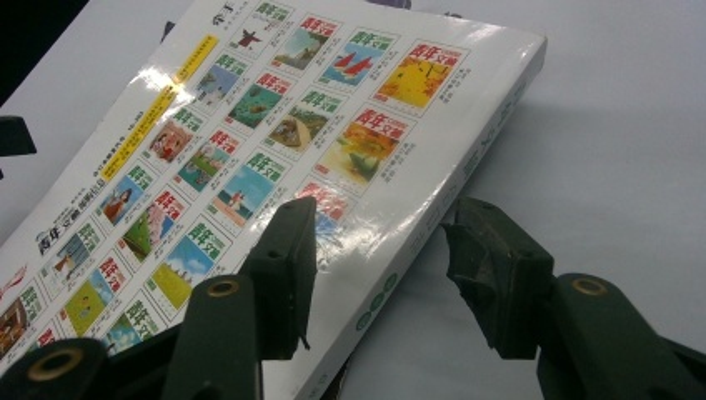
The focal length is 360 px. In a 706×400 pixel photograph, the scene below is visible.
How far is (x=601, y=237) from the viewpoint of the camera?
122 mm

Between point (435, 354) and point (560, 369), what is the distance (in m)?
0.073

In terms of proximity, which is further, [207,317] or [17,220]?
[17,220]

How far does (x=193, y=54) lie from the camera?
216 millimetres

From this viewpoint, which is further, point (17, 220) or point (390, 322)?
point (17, 220)

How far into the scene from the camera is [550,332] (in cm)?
6.4

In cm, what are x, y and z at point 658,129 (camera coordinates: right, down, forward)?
(11.1, -2.6, 13.1)

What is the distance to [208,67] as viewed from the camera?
206mm

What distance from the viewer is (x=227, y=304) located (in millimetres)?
66

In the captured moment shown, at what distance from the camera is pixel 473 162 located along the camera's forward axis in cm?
13.4

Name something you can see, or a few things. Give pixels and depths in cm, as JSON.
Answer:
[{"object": "white book", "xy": [275, 142], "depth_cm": 16.7}]

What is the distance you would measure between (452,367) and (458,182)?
2.54 inches

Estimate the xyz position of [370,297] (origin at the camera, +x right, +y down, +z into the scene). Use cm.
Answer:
(0.6, 3.2, 12.0)

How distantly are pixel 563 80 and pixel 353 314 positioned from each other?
0.442 ft

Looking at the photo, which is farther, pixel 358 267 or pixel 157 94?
pixel 157 94

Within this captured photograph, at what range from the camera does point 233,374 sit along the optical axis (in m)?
0.052

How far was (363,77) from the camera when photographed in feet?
0.531

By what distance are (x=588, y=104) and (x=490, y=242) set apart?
0.359 feet
